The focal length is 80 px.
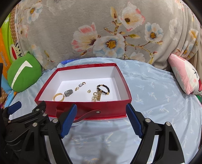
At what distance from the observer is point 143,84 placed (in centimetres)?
38.3

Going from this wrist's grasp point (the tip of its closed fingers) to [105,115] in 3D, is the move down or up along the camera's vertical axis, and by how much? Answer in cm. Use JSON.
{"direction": "down", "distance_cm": 6.4}

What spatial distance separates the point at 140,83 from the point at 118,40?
0.297 m

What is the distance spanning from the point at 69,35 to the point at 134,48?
1.437ft

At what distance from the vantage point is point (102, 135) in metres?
0.202

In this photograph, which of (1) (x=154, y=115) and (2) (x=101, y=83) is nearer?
(1) (x=154, y=115)

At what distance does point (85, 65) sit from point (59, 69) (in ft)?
0.503

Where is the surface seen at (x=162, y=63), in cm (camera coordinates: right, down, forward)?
(49.3, -17.5, 47.2)

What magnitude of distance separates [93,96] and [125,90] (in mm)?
138

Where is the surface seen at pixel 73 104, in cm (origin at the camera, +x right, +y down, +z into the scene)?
(-4.2, 3.0, 11.0)

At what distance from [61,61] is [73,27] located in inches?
10.79

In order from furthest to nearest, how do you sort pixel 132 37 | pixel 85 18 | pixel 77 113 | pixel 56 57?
pixel 56 57, pixel 132 37, pixel 85 18, pixel 77 113

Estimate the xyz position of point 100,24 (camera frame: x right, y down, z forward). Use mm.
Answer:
(-4, -347, 354)

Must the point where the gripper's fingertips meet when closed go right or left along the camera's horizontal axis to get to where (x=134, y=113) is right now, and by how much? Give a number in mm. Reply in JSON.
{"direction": "right", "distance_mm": 40}

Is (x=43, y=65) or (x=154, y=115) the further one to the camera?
(x=43, y=65)

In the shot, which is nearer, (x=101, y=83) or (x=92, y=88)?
(x=92, y=88)

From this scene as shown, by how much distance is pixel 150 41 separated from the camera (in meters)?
0.403

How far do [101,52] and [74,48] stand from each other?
0.187 metres

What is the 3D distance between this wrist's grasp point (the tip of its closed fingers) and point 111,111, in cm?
10.8

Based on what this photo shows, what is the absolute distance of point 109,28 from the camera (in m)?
0.374

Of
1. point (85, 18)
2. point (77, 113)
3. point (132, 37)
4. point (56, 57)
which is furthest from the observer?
point (56, 57)

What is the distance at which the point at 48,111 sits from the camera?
228mm

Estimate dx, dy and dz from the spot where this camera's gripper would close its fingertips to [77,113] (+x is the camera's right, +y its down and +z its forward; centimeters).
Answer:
(-7.5, 5.4, 9.7)

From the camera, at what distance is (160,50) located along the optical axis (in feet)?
1.352

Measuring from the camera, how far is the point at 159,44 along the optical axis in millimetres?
402

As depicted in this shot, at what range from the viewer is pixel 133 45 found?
1.497 feet

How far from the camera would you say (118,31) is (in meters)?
0.384
